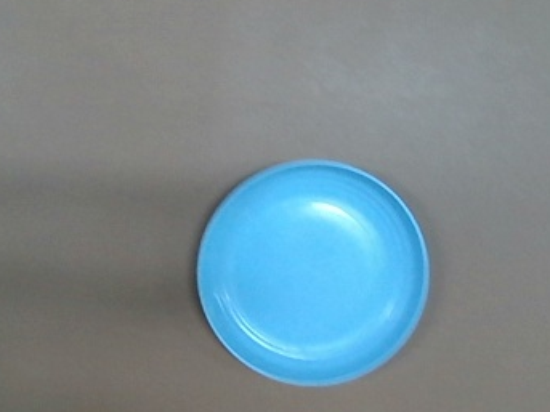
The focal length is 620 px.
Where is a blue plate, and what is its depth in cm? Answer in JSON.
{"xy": [313, 263], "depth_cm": 54.9}
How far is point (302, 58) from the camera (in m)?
0.526
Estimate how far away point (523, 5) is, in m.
0.514
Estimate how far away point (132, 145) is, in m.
0.541
